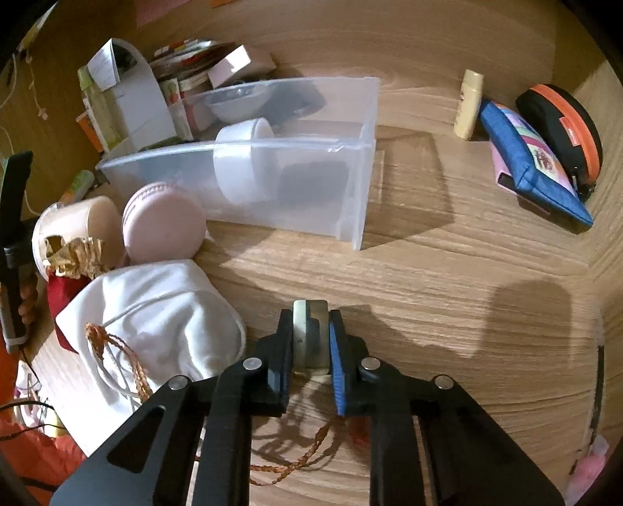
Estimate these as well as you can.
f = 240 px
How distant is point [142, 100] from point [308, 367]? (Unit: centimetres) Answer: ~40.2 cm
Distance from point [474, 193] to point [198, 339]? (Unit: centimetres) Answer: ~25.0 cm
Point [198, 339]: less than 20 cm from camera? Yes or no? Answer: yes
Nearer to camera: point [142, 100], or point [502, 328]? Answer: point [502, 328]
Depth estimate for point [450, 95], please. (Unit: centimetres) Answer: ~24.0 cm
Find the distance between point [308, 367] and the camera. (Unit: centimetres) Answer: ~9.8 cm
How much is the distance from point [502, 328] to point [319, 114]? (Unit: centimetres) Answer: ~26.5 cm
